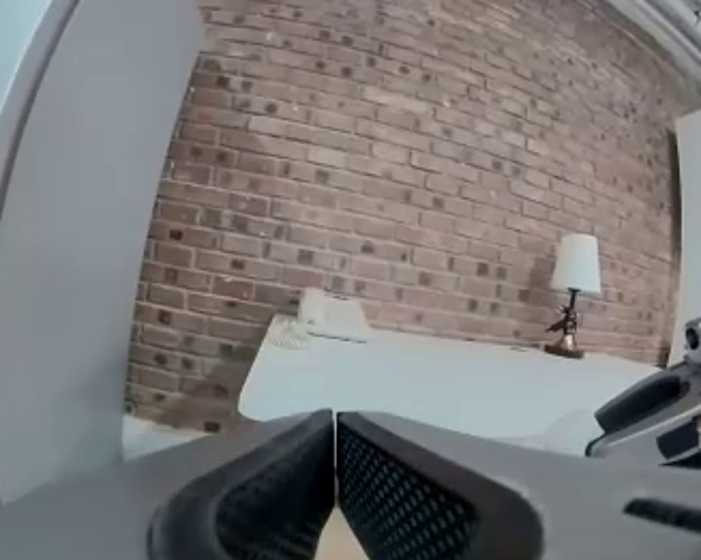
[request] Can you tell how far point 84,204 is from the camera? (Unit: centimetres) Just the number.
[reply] 43.2
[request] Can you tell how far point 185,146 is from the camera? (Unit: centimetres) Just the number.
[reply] 78.8
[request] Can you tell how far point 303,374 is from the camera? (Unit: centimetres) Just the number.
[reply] 41.4
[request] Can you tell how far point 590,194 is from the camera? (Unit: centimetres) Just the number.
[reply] 107.1
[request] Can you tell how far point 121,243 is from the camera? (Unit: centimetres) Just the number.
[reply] 59.7
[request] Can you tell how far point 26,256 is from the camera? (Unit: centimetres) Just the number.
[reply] 31.8
